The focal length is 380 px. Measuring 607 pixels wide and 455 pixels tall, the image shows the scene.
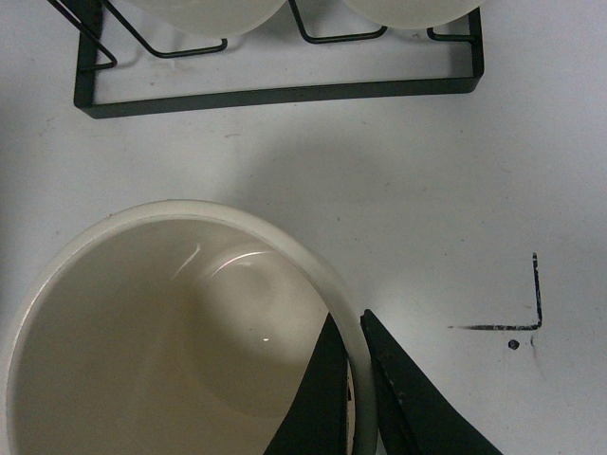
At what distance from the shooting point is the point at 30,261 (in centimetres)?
21.5

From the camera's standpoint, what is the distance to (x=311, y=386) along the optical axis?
70 mm

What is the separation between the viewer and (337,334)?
0.273ft

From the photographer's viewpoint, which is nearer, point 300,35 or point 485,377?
point 485,377

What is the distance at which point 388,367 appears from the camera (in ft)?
0.246

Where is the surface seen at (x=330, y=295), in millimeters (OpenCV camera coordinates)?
(6, 14, 83)

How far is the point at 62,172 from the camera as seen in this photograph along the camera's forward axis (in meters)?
0.222

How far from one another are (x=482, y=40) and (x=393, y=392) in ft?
0.625

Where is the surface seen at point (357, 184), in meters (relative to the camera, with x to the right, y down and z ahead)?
(0.027, -0.025, 0.196)

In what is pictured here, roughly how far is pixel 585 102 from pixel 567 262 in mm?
81

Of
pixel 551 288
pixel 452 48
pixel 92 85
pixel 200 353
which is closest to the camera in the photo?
pixel 200 353

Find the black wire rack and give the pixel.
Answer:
(276, 95)

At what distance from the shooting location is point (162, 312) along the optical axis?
14.6 centimetres

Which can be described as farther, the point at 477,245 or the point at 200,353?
the point at 477,245

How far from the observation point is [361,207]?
0.635 feet

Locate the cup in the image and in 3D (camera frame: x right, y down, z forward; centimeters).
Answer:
(181,332), at (-5.0, 4.1, 15.3)

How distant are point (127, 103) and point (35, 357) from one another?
16.3 cm

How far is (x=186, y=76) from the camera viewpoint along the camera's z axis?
0.705ft
